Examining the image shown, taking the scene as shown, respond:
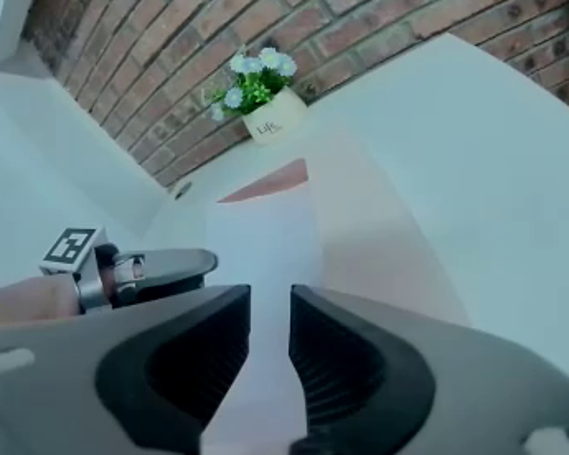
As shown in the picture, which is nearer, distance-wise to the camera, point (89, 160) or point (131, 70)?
point (131, 70)

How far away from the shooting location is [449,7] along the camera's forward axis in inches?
11.04

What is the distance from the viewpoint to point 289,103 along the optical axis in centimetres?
41.2

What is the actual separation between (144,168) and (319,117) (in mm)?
605

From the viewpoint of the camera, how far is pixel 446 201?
0.192 meters

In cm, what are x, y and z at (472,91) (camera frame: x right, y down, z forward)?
(22.4, -14.6, 22.5)

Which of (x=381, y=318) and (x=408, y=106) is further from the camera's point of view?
(x=408, y=106)

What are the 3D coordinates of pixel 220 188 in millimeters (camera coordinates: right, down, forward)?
(-129, -75, 488)

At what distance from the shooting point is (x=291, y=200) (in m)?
0.309

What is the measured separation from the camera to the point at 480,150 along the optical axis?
189 mm

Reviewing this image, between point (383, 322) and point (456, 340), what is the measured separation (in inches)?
0.93

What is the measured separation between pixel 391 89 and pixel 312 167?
0.225 meters

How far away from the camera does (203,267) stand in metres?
0.255

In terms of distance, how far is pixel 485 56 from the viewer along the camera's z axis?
0.765 feet

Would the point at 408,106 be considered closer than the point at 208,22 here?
Yes

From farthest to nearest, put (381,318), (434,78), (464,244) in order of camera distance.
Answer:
(434,78), (464,244), (381,318)

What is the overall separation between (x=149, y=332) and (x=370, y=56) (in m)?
0.507

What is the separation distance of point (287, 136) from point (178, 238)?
0.283 metres

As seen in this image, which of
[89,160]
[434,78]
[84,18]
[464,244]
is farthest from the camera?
[89,160]

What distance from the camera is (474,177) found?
0.604 feet

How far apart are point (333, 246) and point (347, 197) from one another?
1.62 inches

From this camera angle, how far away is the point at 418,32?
329mm

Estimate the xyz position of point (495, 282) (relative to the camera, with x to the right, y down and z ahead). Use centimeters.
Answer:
(13.5, 4.2, 14.0)
